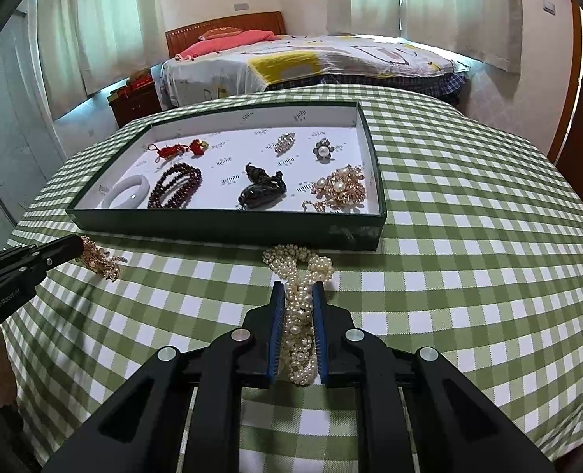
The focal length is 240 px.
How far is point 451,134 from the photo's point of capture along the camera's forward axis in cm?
27.7

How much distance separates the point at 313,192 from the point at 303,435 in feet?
0.580

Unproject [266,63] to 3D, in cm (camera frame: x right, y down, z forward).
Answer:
(-6.9, -45.4, 51.1)

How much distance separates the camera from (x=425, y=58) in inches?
33.67

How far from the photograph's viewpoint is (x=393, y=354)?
6.7 centimetres

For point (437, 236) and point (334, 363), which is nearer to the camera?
point (334, 363)

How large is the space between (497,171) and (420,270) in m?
0.212

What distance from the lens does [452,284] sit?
0.432 ft

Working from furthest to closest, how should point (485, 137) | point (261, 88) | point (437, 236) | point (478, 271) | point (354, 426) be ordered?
point (261, 88) > point (485, 137) > point (437, 236) > point (478, 271) > point (354, 426)

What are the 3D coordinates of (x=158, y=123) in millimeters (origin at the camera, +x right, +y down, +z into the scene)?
(-217, -180, 315)

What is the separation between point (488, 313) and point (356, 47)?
109.7cm

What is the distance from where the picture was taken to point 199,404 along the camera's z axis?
0.148ft

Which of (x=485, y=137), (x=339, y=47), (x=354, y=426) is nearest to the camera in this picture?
(x=354, y=426)

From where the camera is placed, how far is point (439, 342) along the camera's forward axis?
0.109 meters

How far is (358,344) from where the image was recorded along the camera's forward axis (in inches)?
2.68

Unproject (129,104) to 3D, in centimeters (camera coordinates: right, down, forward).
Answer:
(-143.4, -113.9, 151.1)

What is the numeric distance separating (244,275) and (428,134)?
300mm

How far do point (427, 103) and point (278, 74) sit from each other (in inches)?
15.43

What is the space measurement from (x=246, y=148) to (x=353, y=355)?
0.839 ft

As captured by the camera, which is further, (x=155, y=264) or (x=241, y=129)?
(x=241, y=129)

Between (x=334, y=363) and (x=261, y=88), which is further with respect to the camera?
(x=261, y=88)

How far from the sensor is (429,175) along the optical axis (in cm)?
20.9

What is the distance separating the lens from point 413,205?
18.3 cm
